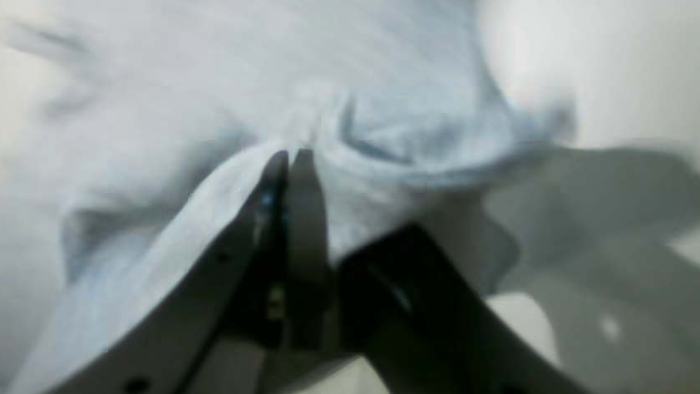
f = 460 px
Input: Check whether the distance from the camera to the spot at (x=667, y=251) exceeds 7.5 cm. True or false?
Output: True
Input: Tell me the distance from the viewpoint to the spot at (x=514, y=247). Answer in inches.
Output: 7.8 in
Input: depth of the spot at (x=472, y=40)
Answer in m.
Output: 0.188 m
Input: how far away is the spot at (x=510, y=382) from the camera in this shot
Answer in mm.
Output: 58 mm
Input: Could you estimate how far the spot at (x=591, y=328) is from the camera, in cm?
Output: 18.5 cm
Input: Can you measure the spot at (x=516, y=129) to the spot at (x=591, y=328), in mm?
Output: 85 mm
